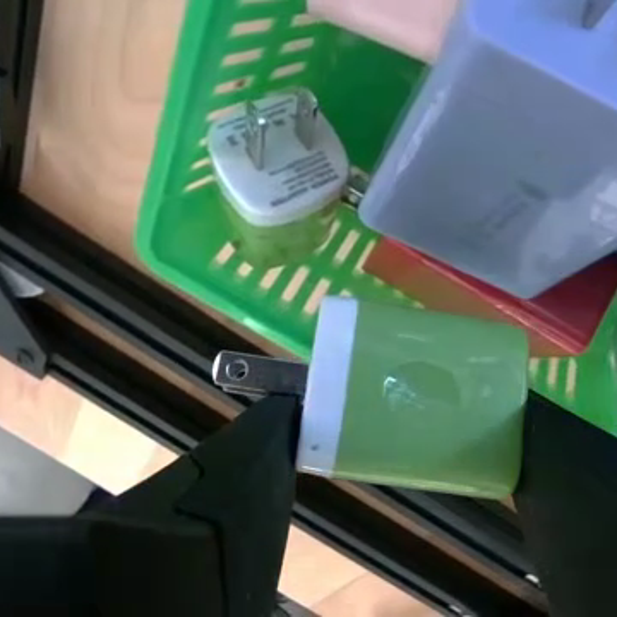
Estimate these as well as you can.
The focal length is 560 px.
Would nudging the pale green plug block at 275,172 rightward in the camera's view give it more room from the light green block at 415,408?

no

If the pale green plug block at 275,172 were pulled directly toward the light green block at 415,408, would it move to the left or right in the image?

right

